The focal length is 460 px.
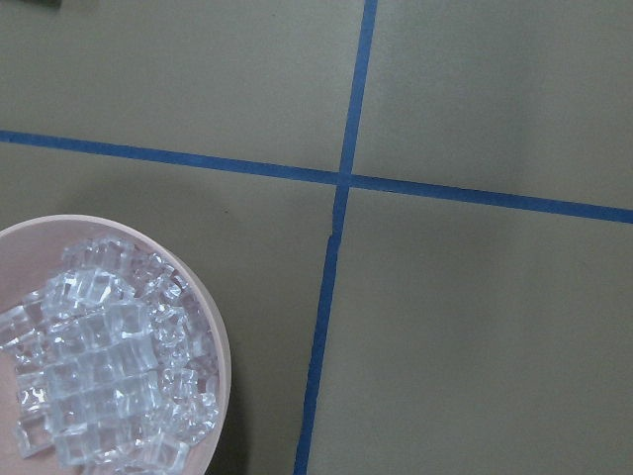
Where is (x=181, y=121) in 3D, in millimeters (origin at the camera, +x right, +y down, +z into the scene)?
(-112, -94, 375)

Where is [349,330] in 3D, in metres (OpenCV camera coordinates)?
(0.024, 0.072, 0.351)

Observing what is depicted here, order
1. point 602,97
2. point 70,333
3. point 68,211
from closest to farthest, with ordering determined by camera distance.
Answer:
point 70,333, point 602,97, point 68,211

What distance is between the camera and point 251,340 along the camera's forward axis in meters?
0.358

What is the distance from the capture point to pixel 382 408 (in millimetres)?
345

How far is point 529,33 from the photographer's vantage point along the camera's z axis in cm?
35.0

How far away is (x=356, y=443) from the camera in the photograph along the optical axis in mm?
346

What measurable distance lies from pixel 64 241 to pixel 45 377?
0.098 meters

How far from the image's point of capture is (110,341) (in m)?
0.309

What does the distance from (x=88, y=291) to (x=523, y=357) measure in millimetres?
312

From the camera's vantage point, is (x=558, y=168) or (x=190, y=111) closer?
(x=558, y=168)

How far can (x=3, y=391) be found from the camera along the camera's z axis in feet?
1.087

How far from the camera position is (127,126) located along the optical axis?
0.380 m

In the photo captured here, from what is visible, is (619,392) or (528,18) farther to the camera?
(528,18)

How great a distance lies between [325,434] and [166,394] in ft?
0.405

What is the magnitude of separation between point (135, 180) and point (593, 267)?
0.361 metres

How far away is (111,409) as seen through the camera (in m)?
0.307

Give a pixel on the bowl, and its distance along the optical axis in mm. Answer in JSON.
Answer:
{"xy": [218, 335], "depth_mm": 263}
